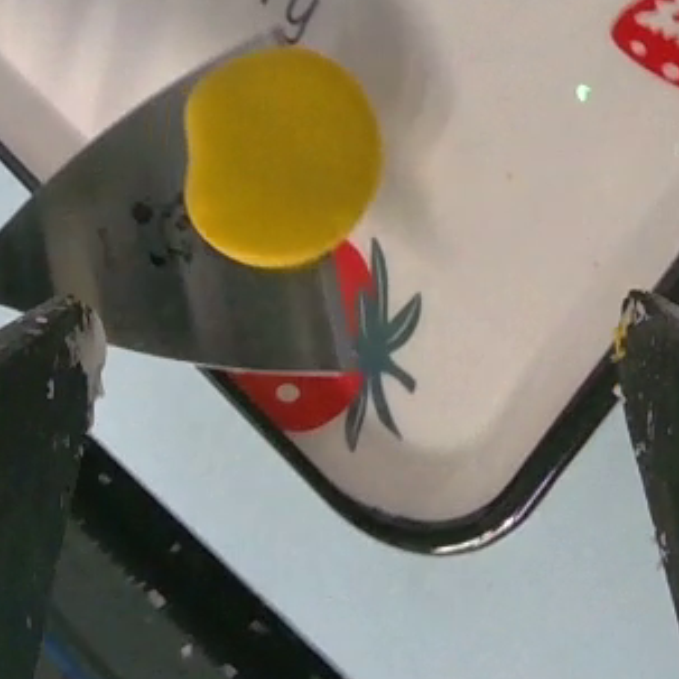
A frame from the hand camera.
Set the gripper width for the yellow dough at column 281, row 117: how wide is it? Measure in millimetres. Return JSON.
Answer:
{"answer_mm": 46}
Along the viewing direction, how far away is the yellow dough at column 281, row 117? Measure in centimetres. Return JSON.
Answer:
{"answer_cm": 22.7}
